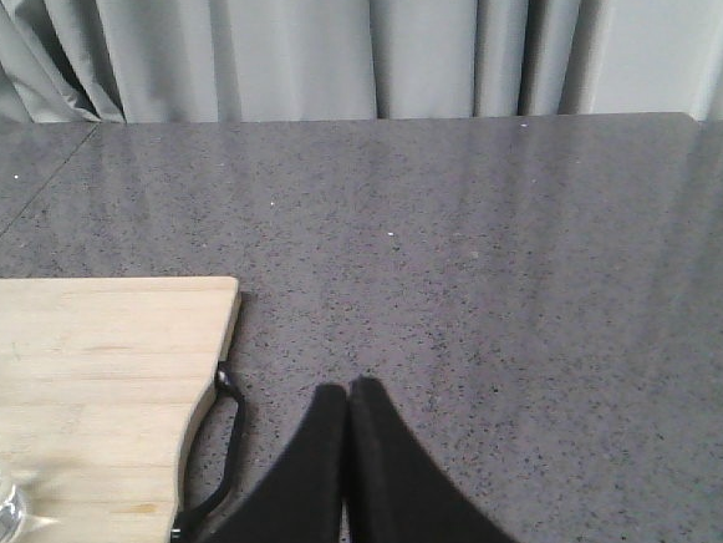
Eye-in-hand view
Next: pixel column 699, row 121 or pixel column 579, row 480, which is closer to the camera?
Pixel column 579, row 480.
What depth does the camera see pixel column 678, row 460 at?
Roughly 322 millimetres.
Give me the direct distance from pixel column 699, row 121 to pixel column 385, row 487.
Roughly 728 millimetres.
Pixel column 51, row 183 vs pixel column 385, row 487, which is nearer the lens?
Pixel column 385, row 487.
